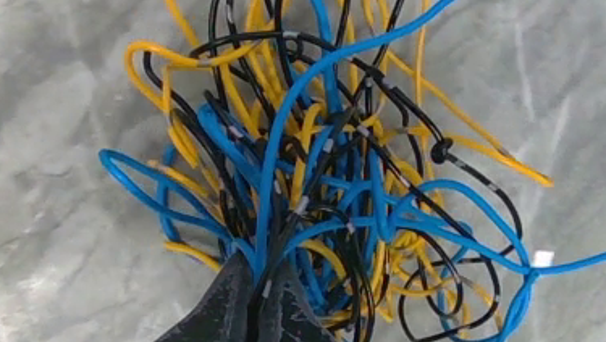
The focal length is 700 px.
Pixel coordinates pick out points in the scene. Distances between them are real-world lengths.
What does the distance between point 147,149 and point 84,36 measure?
0.030 m

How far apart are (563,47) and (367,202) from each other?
9.1 centimetres

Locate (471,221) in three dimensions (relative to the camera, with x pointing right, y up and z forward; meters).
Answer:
(0.051, -0.015, 0.211)

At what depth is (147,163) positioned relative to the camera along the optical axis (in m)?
0.166

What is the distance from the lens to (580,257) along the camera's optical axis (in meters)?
0.236

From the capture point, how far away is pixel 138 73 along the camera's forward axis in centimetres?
15.9

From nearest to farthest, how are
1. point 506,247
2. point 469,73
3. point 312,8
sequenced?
1. point 312,8
2. point 469,73
3. point 506,247

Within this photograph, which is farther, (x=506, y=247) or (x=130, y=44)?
(x=506, y=247)

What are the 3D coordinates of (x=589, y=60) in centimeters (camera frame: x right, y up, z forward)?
(8.6, 3.3, 21.1)

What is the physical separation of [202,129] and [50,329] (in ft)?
0.209

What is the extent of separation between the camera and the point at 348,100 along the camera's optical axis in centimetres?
16.3

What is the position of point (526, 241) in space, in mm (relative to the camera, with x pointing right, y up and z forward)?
(71, -23, 223)

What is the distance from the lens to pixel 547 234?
8.90 inches

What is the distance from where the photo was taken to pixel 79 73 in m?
0.154

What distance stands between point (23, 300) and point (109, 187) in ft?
0.111

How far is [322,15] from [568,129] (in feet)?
0.320

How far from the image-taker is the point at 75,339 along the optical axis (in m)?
0.172

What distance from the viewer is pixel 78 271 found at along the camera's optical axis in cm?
16.7

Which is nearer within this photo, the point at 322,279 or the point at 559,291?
the point at 322,279

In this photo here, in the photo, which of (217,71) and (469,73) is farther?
(469,73)

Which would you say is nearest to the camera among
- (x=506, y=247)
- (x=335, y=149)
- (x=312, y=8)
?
(x=335, y=149)

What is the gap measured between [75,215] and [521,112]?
0.421 ft

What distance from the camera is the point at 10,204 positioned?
156 millimetres
